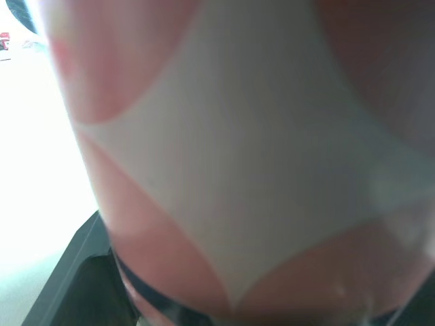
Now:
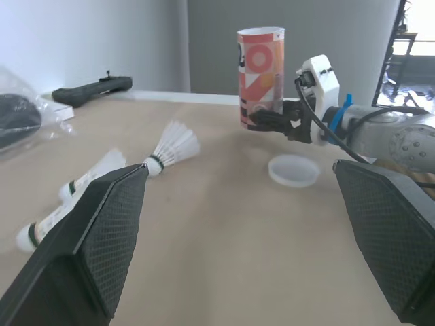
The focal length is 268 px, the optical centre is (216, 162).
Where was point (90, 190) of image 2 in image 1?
on the gripper
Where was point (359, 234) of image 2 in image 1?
on the gripper
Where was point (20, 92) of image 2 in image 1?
out of view
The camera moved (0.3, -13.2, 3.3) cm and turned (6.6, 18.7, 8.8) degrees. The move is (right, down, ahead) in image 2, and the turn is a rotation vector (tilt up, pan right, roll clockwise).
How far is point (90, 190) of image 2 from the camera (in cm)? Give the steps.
Same point in image 1: it moves with the camera, so can't triangulate
Depth ~ 7.1 cm
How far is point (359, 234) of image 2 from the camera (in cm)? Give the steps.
Same point in image 1: it moves with the camera, so can't triangulate
Depth ~ 8.3 cm
